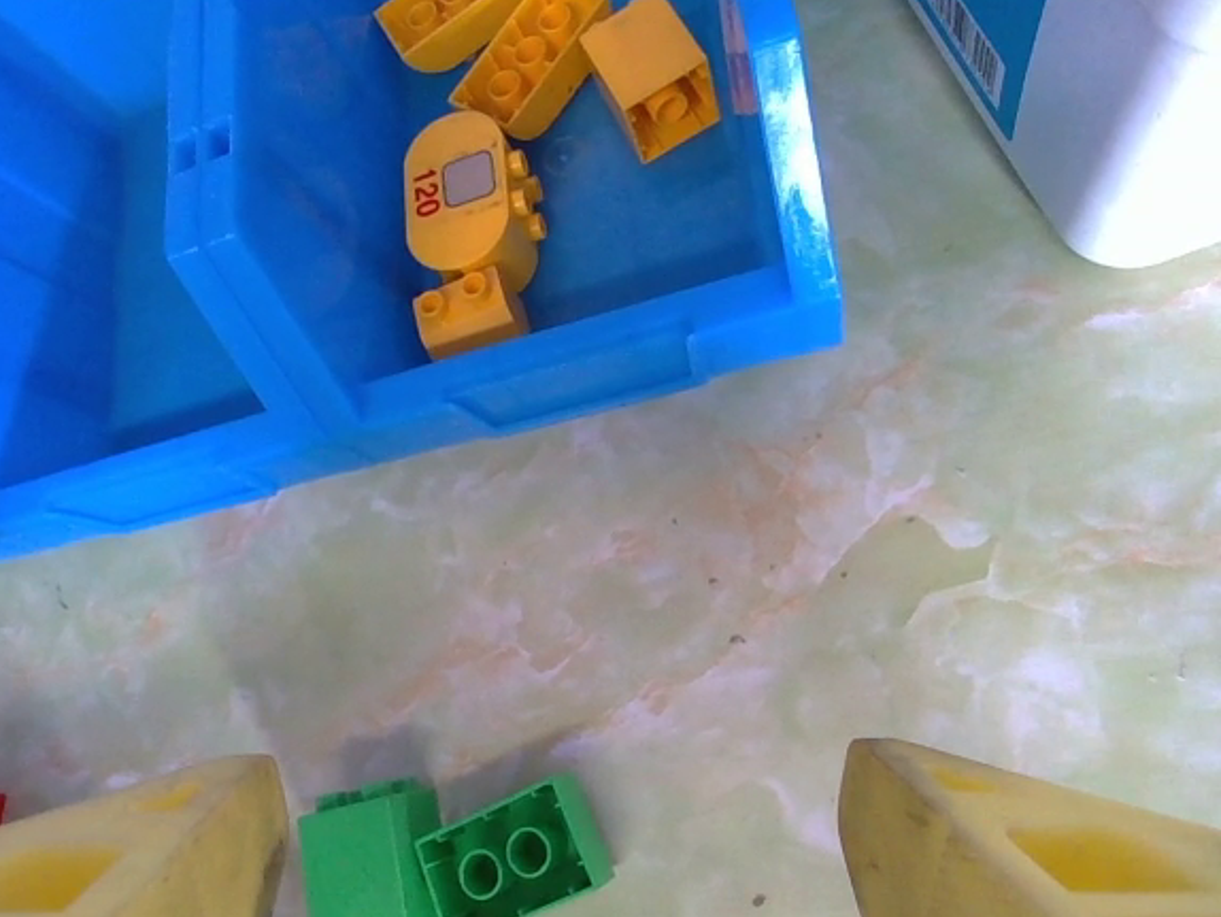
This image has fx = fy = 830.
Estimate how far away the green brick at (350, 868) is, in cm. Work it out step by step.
Physical size ≈ 3.4 cm
Edge pixels: (305, 874), (417, 861)
Size in pixels = √((417 - 305)² + (874 - 861)²) = 113 px
Distance = focal length × physical size / size in pixels = 830 × 3.4 / 113 = 25.0 cm
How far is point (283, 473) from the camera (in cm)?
27.8
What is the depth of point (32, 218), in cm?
34.4
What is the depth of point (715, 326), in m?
0.221
